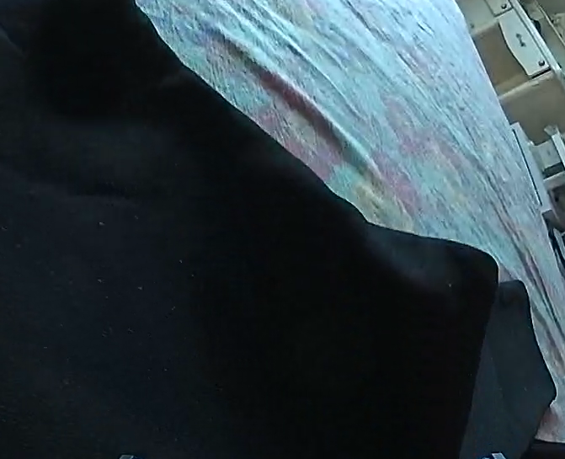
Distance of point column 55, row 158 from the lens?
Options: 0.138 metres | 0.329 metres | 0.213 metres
0.138 metres
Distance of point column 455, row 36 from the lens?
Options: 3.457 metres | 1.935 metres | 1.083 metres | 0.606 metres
1.083 metres
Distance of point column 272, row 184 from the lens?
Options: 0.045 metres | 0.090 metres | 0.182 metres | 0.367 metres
0.182 metres
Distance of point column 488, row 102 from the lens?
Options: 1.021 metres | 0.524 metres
1.021 metres
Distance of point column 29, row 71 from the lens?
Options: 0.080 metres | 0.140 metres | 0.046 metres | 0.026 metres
0.140 metres
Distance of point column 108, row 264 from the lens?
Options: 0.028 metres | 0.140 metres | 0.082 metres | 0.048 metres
0.140 metres
